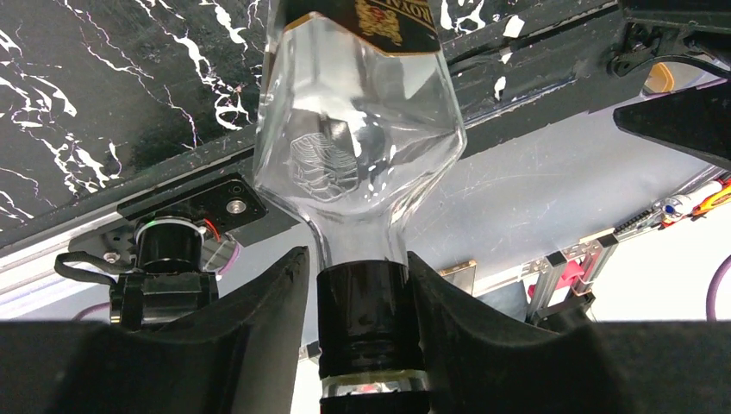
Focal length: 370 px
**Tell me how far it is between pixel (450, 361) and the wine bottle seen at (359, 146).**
6.1 cm

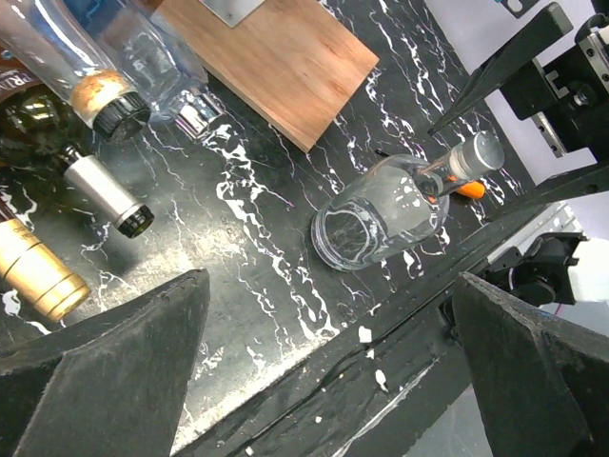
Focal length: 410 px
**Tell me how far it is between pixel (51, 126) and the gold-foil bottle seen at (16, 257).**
12.4 cm

